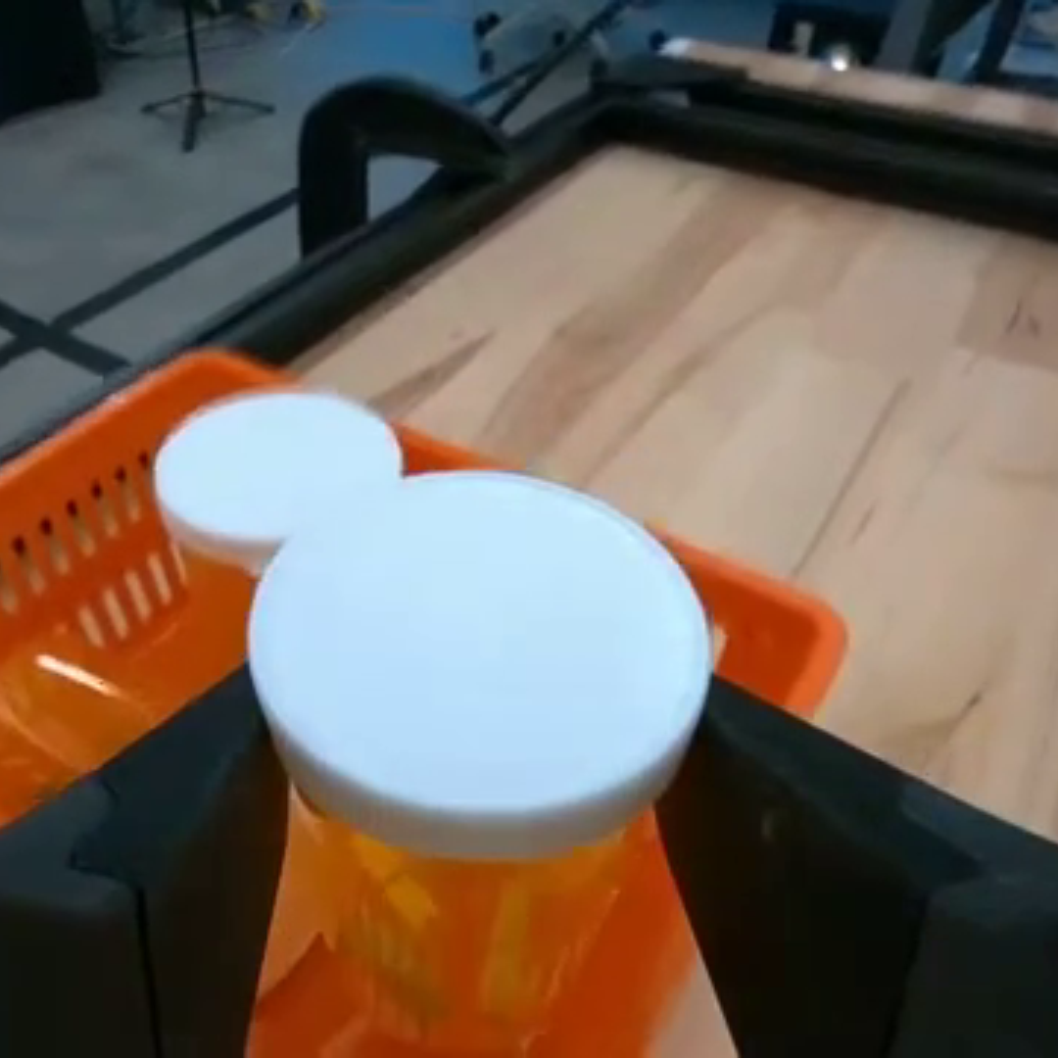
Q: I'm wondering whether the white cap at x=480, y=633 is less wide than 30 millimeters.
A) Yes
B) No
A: B
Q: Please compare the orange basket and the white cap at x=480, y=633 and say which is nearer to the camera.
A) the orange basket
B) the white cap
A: B
